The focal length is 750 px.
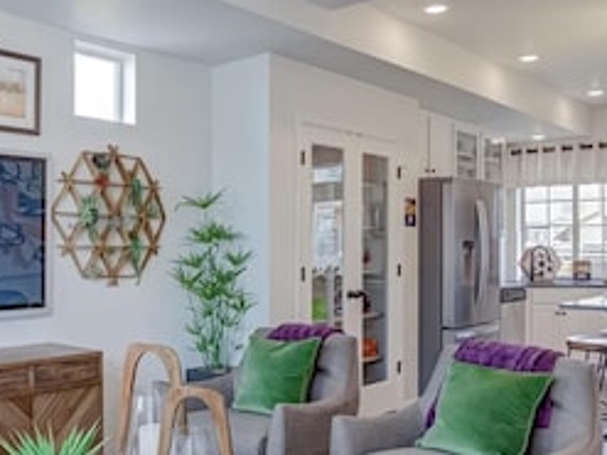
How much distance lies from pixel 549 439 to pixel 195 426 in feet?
4.89

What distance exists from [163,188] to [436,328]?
2.71 metres

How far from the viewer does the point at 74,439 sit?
6.72ft

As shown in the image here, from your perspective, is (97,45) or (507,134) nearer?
(97,45)

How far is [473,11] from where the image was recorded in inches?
197

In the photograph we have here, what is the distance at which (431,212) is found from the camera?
242 inches

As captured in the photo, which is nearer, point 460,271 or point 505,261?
point 460,271

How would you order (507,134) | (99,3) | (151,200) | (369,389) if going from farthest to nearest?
(507,134) > (369,389) > (151,200) > (99,3)

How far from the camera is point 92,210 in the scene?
13.4 feet

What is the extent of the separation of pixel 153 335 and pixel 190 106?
1472 mm

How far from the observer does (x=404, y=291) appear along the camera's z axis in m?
5.94

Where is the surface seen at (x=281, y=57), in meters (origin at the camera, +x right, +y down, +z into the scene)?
(-0.16, -1.03, 4.71)

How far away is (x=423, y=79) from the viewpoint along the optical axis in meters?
5.49

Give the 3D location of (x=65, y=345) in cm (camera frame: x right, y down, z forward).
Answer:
(-129, 64, 386)

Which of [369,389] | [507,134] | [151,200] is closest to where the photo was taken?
[151,200]

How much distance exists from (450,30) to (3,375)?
12.5 feet

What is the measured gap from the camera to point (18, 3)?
11.9 ft

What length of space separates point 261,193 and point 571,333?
455cm

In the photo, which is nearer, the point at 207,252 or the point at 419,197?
the point at 207,252

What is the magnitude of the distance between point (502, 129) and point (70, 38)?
4828 millimetres

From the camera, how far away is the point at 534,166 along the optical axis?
8516 mm

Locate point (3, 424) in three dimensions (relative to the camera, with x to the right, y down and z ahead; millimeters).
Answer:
(-1319, 864, 3103)

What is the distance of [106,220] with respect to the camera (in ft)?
13.7
